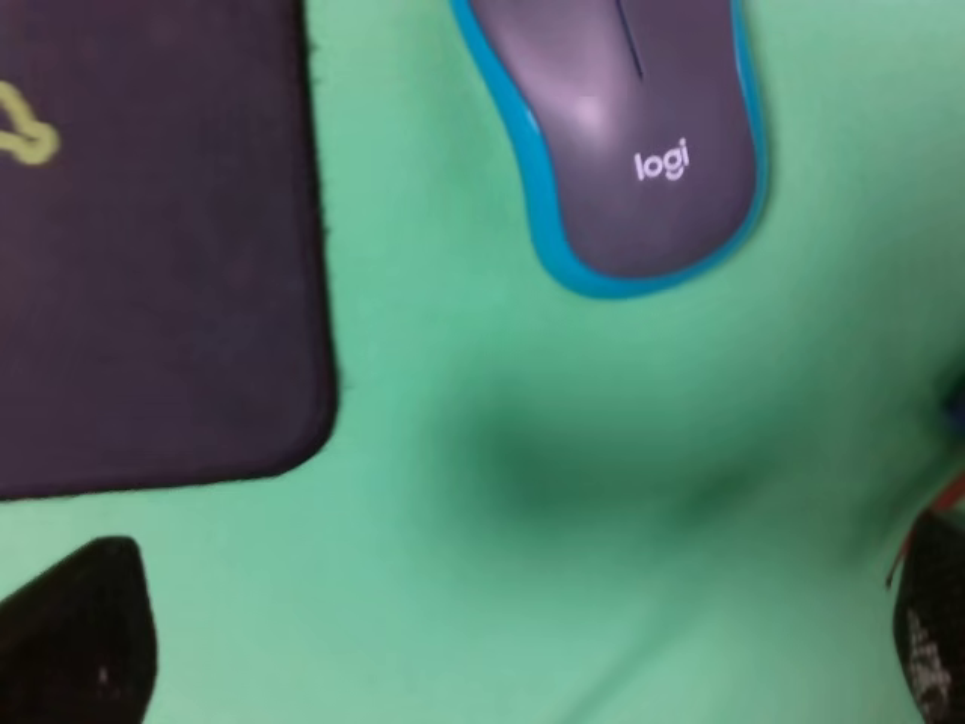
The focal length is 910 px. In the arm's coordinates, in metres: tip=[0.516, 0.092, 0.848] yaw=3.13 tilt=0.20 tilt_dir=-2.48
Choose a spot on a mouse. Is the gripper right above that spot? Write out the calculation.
Mouse: pixel (628, 98)
Spot straight below the gripper: (436, 377)
Offset right in the picture ≈ 0.034 m
Offset up in the picture ≈ 0.063 m
Picture right, in the arm's axes = (cos(yaw), sin(yaw)) = (cos(3.13), sin(3.13)) = (-1.000, 0.012)
Picture up, in the arm's axes = (-sin(yaw), cos(yaw)) = (-0.012, -1.000)
Move = offset right × picture right + offset up × picture up = 0.034 × (-1.000, 0.012) + 0.063 × (-0.012, -1.000) = (-0.035, -0.063) m
New position = tip + move = (0.516, 0.092) + (-0.035, -0.063) = (0.481, 0.029) m
Length of the move = √((-0.035)² + (-0.063)²) = 0.072 m
Lined up (within 0.02 m)? 0.072 ≥ 0.02, so no
